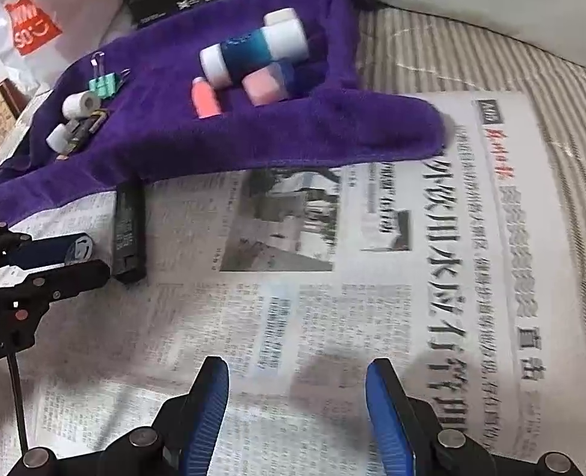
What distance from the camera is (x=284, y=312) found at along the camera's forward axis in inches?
6.52

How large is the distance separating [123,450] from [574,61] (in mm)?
350

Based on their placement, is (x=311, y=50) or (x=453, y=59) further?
(x=311, y=50)

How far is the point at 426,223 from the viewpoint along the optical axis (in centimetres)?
16.8

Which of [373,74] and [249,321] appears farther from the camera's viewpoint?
[373,74]

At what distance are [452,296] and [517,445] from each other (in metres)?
0.069

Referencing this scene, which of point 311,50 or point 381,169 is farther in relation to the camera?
point 311,50

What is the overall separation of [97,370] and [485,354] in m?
0.192

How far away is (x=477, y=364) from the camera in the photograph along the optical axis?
12.7 cm

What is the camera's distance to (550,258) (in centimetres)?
13.9

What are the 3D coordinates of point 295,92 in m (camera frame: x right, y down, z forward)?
(0.002, -0.098, 0.235)

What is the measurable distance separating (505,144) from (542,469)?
0.166 meters

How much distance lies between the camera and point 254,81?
23.5 cm

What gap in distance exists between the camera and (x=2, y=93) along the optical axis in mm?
626

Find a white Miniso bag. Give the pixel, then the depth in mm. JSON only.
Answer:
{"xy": [32, 26], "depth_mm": 331}

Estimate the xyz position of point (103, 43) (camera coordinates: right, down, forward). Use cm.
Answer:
(-26.4, -28.1, 42.2)

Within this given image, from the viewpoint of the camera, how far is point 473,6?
227 millimetres

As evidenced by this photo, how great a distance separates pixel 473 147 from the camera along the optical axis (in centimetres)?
18.0
